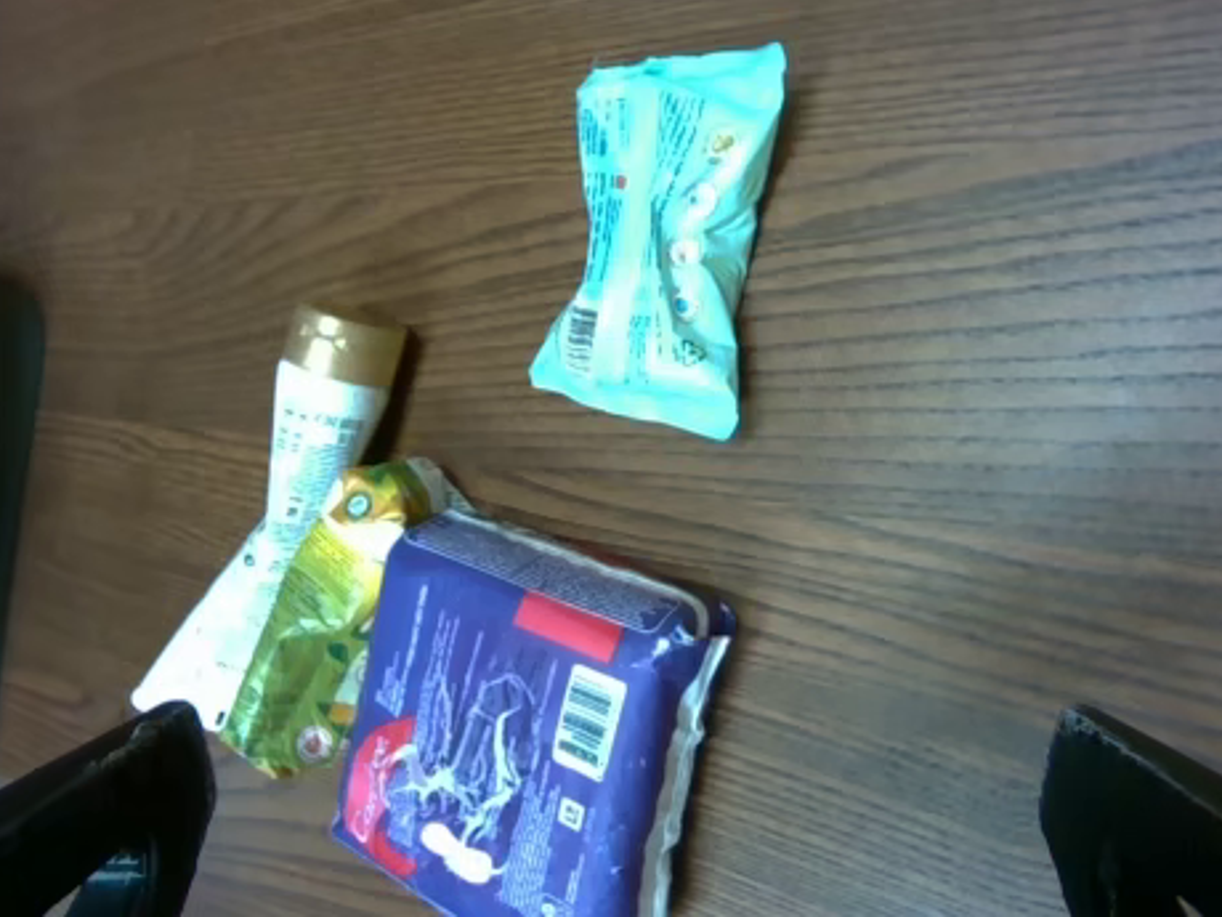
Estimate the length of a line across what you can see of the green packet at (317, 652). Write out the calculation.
Physical size ≈ 13.5 cm
Edge pixels: (262, 770), (410, 460)
Apparent size = √((410 − 262)² + (770 − 460)²) = 344 px
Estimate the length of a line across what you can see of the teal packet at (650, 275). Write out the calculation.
Physical size ≈ 12.4 cm
Edge pixels: (631, 416), (682, 56)
Apparent size = √((682 − 631)² + (416 − 56)²) = 364 px
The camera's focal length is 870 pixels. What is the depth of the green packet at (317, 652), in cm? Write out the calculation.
Depth = focal length × physical size ÷ apparent size = 870 × 13.5 ÷ 344 = 34.1 cm
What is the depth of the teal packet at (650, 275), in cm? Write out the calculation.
Depth = focal length × physical size ÷ apparent size = 870 × 12.4 ÷ 364 = 29.6 cm
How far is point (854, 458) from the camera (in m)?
0.289
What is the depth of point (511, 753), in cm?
28.0
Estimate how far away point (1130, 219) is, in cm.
25.1
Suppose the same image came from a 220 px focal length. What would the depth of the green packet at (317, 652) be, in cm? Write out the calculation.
Depth = focal length × physical size ÷ apparent size = 220 × 13.5 ÷ 344 = 8.6 cm
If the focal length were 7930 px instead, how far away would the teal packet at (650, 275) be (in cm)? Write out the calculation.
Depth = focal length × physical size ÷ apparent size = 7930 × 12.4 ÷ 364 = 270.1 cm
